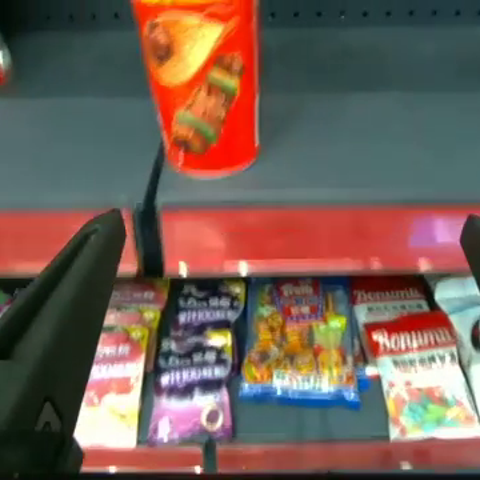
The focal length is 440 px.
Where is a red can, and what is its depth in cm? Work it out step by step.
Position in the image: (200, 87)
Edge pixels: (151, 88), (258, 88)
Apparent span = 258 - 151 = 107 px
Physical span ~ 6.1 cm
Distance from the camera = focal length * physical span / apparent span = 440 * 6.1 / 107 = 25.1 cm
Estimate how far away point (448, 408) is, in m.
0.585
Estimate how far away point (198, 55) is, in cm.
22.9
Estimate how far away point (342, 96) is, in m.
0.358
